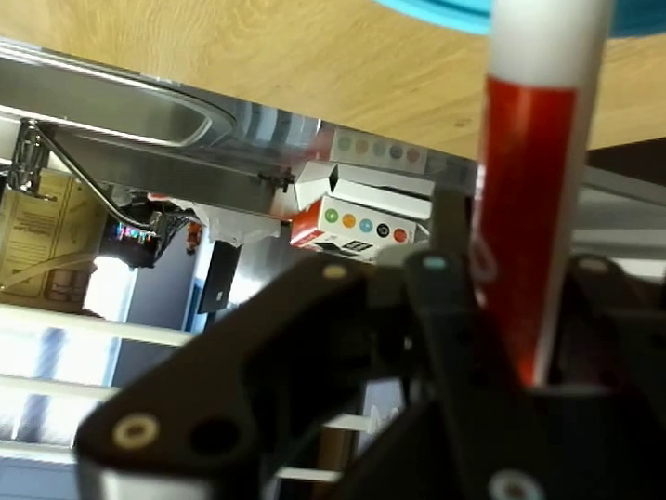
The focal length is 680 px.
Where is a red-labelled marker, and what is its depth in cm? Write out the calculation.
Position in the image: (535, 180)
Edge pixels: (478, 170), (580, 179)
Apparent size = sqrt((580 - 478)^2 + (179 - 170)^2) = 102 px
Real size: about 1.8 cm
Depth = focal length * real size / apparent size = 680 * 1.8 / 102 = 12.0 cm
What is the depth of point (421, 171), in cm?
99.8
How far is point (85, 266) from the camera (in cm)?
112.1
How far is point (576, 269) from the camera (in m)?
0.127
